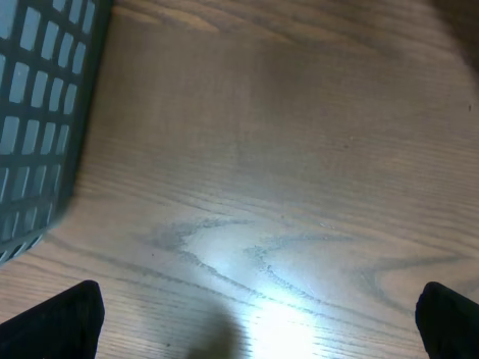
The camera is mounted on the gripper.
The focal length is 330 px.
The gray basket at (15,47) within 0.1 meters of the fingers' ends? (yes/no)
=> no
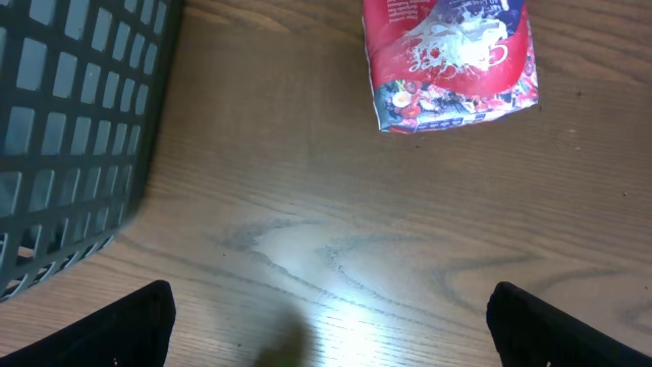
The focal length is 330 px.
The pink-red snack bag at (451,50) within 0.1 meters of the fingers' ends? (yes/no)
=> no
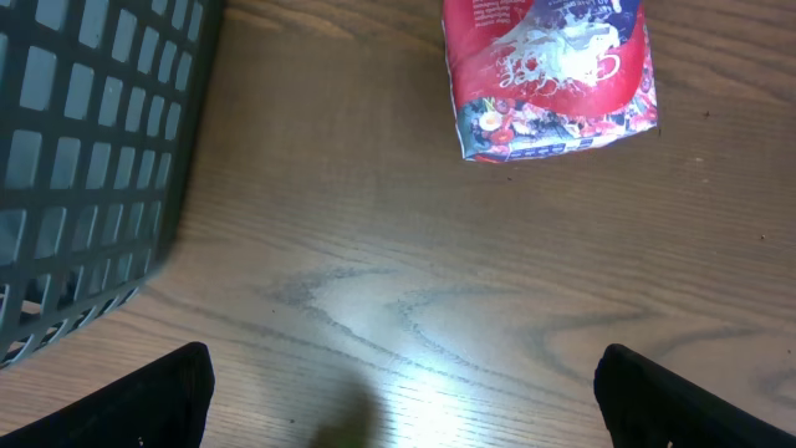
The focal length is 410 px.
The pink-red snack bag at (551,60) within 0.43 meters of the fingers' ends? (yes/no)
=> yes
